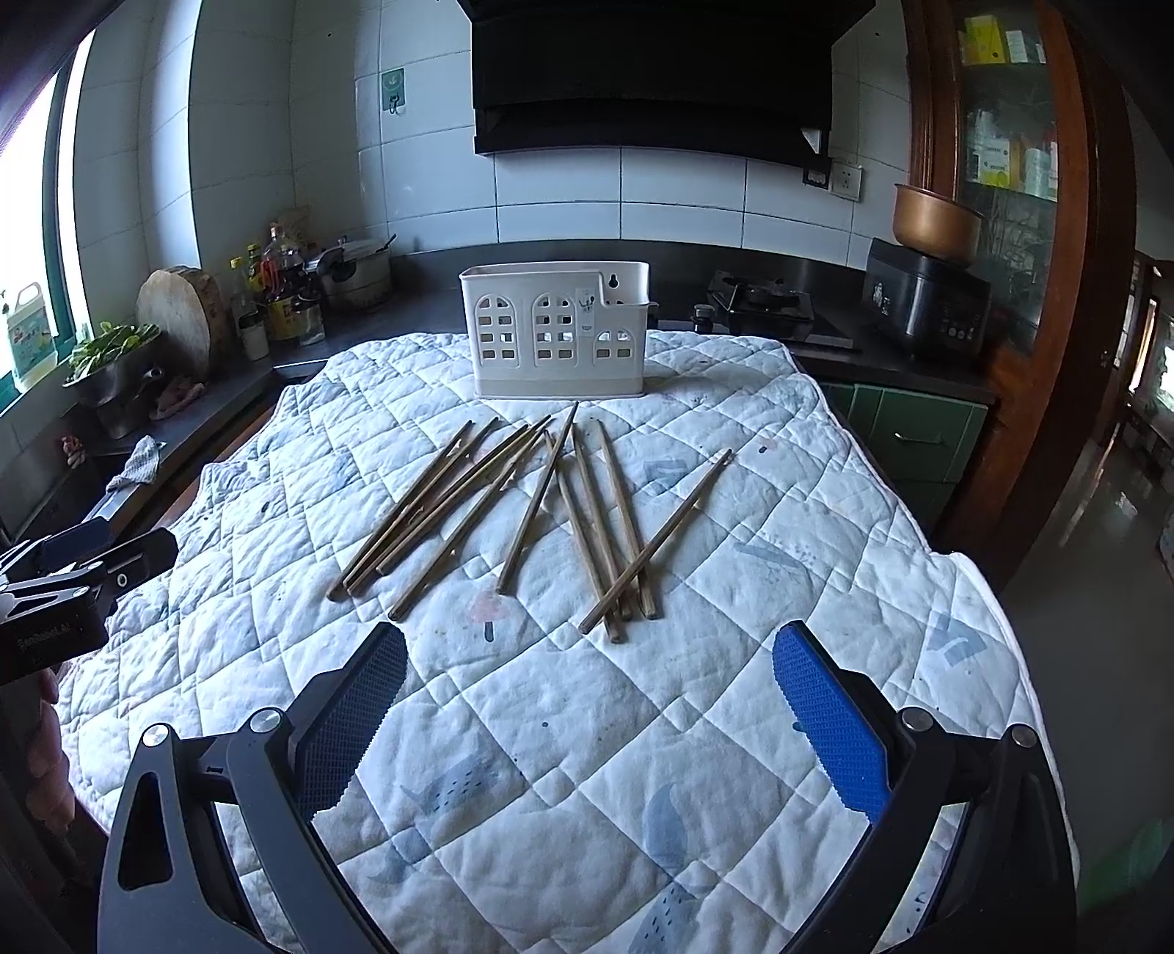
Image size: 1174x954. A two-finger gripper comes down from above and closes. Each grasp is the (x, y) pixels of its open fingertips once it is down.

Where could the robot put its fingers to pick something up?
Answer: [[625, 545], [668, 564]]

